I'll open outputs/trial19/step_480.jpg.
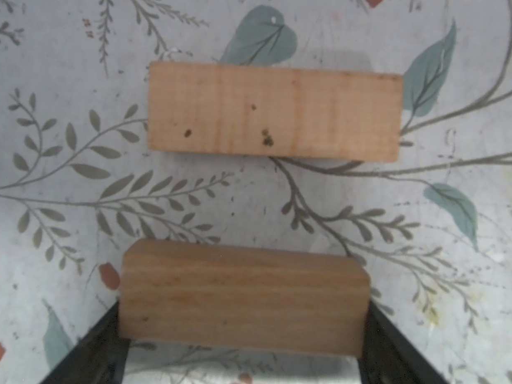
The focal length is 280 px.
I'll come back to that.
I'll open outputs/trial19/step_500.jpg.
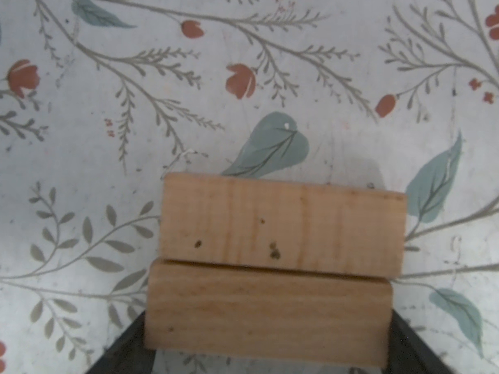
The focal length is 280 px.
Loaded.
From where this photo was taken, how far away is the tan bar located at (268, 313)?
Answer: It's 8.5 centimeters away.
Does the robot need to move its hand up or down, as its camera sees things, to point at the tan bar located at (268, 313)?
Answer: Up.
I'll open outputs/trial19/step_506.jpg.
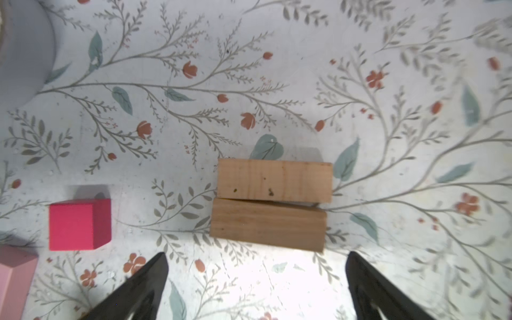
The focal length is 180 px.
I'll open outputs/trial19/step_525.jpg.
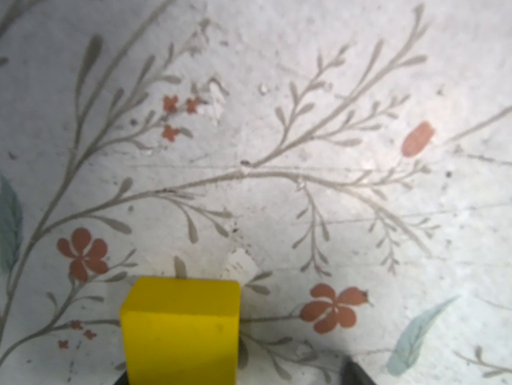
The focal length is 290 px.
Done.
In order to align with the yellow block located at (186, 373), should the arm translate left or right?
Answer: Should be left.
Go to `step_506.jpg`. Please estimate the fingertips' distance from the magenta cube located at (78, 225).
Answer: Close to 12.0 centimeters.
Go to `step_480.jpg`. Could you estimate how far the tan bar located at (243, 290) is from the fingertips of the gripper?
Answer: Distance is 1.6 centimeters.
